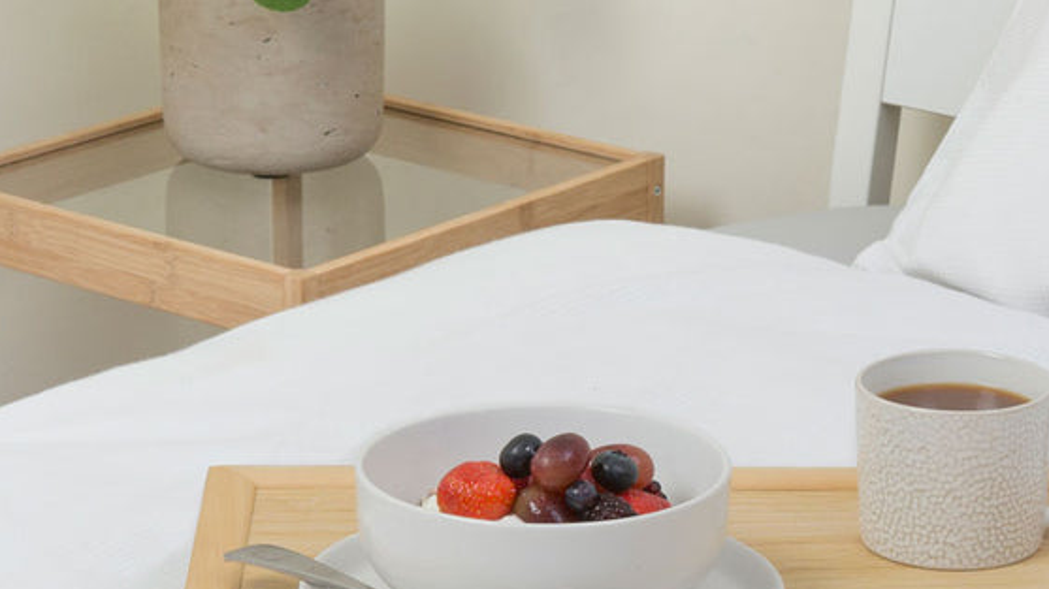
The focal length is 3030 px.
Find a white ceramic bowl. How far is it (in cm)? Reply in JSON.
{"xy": [541, 554], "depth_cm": 123.7}
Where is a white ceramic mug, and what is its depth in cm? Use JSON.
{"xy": [965, 461], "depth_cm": 139.0}
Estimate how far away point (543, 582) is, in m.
1.24
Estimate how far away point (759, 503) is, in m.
1.46
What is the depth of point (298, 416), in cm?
165.5
